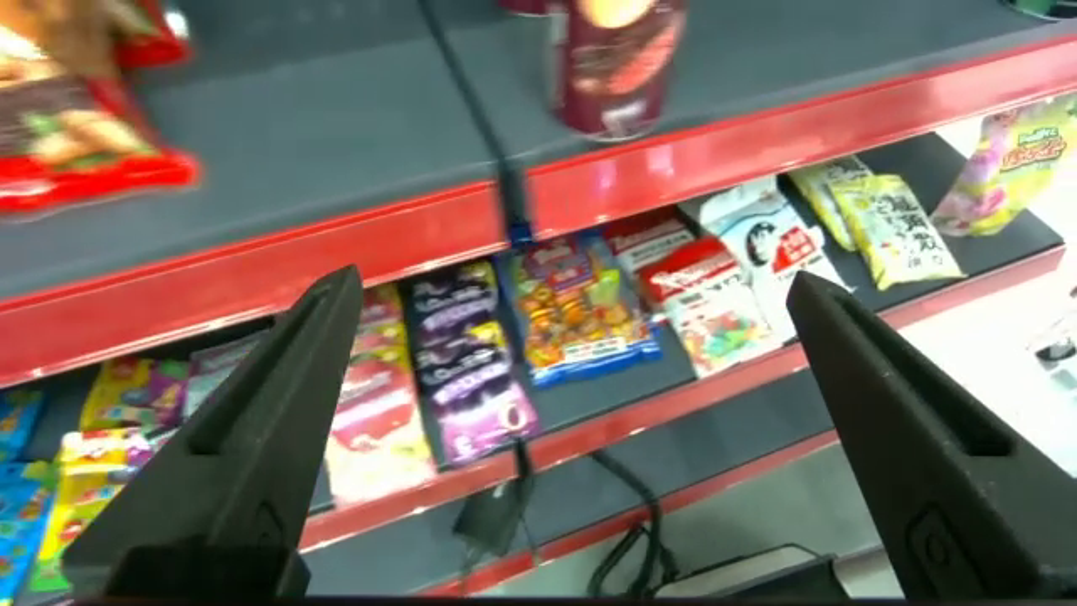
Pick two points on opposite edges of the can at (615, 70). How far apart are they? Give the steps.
True size: about 5.8 cm
Endpoints: (552, 70), (665, 70)
Size in pixels = 665 - 552 = 113 px
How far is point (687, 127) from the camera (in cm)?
31.3
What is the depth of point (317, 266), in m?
0.281
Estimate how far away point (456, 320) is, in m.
0.699
